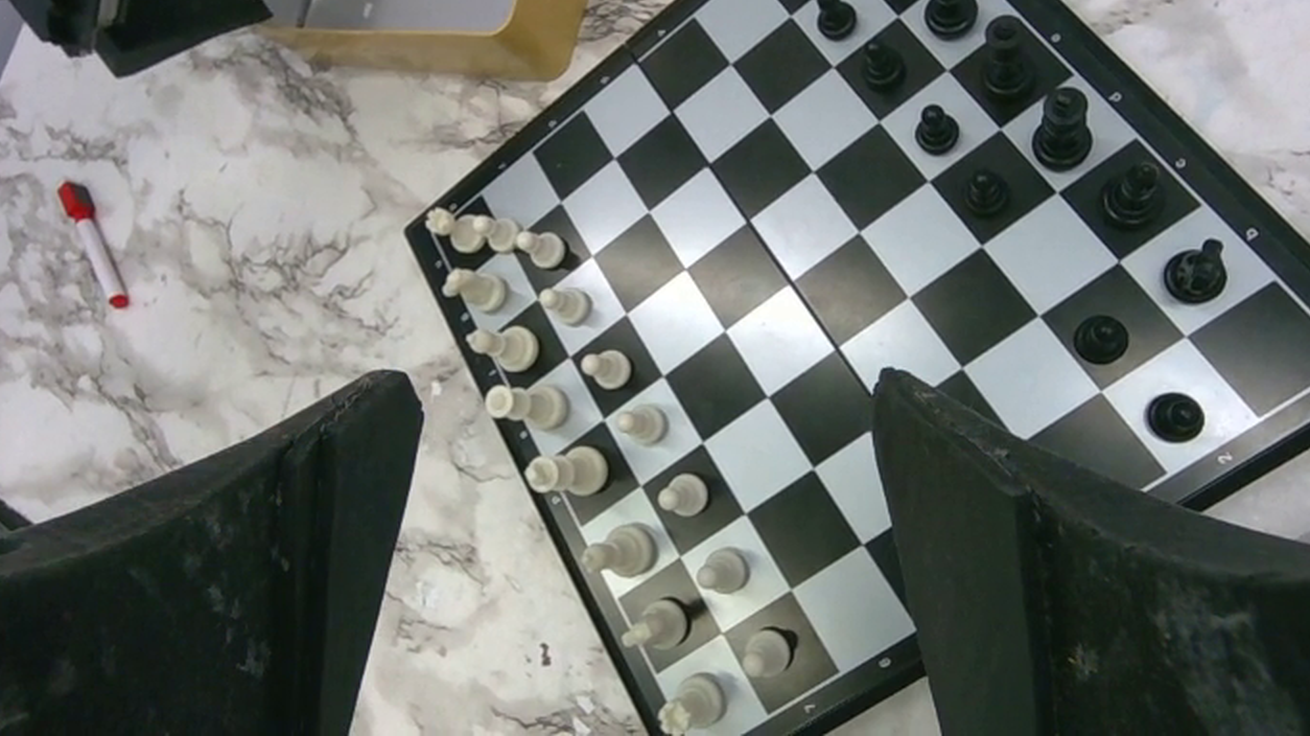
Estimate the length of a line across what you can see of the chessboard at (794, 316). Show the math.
Real span ≈ 26.2 cm
Opposite edges: (526, 474), (1161, 101)
Span in pixels = √((1161 − 526)² + (474 − 101)²) = 736 px
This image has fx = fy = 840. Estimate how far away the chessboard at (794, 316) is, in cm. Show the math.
Distance from the camera = focal length × real span ÷ span in pixels = 840 × 26.2 ÷ 736 = 29.9 cm
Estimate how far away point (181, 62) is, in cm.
53.2
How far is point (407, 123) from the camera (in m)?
0.44
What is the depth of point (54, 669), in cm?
6.2
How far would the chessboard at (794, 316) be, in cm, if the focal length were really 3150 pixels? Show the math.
Distance from the camera = focal length × real span ÷ span in pixels = 3150 × 26.2 ÷ 736 = 112.1 cm
